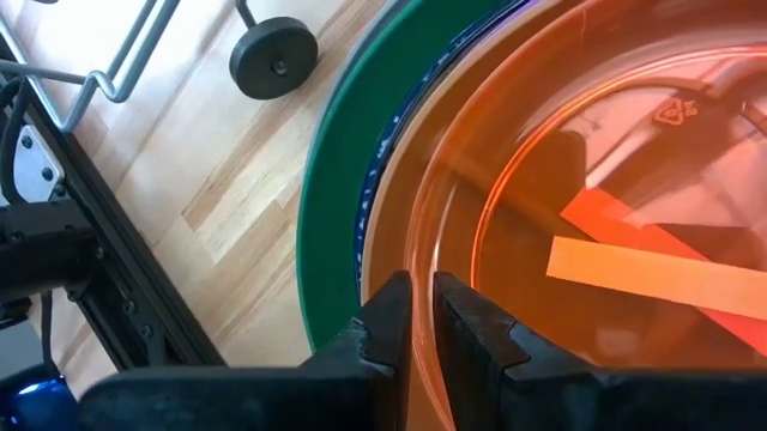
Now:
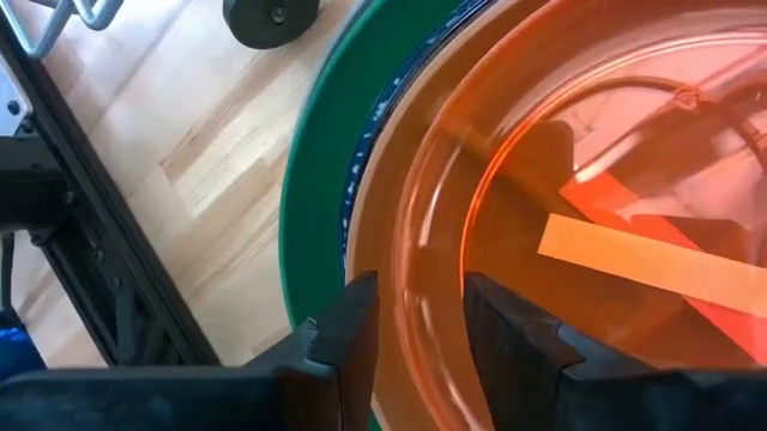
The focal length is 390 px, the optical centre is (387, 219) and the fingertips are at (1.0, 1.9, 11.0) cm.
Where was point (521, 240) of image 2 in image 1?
[529, 264]
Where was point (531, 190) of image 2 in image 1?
[534, 213]
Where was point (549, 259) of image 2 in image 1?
[558, 280]
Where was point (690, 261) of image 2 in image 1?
[700, 271]
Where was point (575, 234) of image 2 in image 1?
[581, 254]
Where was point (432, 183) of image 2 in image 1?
[435, 219]
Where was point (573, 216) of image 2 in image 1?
[576, 236]
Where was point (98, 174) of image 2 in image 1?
[126, 228]
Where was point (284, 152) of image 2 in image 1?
[296, 193]
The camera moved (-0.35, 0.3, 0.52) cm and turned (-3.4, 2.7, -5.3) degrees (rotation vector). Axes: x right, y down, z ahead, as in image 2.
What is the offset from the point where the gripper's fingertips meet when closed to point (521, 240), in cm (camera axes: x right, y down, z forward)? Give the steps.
Match in image 1: (529, 264)
Lens distortion: small
With the camera's turn undone = (529, 264) rotated by (3.4, -2.7, 5.3) degrees = (504, 252)
Disparity in x = 504 - 521 = -17 px
Pixels from centre = 504 - 387 = 117 px
Depth = (focal length * move right - pixels from centre * move ahead) / disparity = (390 * (-0.35) - 117 * 0.52) / (-17) = (-136.5 - 60.84) / (-17) = -197.34 / (-17) = 11.6 cm
Right of the camera = (x - centre x) * depth / focal length = (521 - 387) * 11.6 / 390 = 4.0 cm
Down from the camera = (y - centre y) * depth / focal length = (240 - 219) * 11.6 / 390 = 0.6 cm
Offset = (right, down, depth) - fingertips = (4.0, 0.6, 11.6) - (1.0, 1.9, 11.0) = (3.0, -1.3, 0.6) cm
Is that point where the fingertips would close? maybe
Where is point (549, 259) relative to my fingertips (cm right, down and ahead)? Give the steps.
Match in image 1: (558, 280)
Lens distortion: small
With the camera's turn undone = (558, 280) rotated by (3.4, -2.7, 5.3) degrees = (530, 270)
Disparity in x = 530 - 549 = -19 px
Pixels from centre = 530 - 387 = 143 px
Depth = (focal length * move right - pixels from centre * move ahead) / disparity = (390 * (-0.35) - 143 * 0.52) / (-19) = (-136.5 - 74.36) / (-19) = -210.86 / (-19) = 11.1 cm
Right of the camera = (x - centre x) * depth / focal length = (549 - 387) * 11.1 / 390 = 4.6 cm
Down from the camera = (y - centre y) * depth / focal length = (259 - 219) * 11.1 / 390 = 1.1 cm
Offset = (right, down, depth) - fingertips = (4.6, 1.1, 11.1) - (1.0, 1.9, 11.0) = (3.6, -0.8, 0.1) cm
Is that point where the fingertips would close? maybe
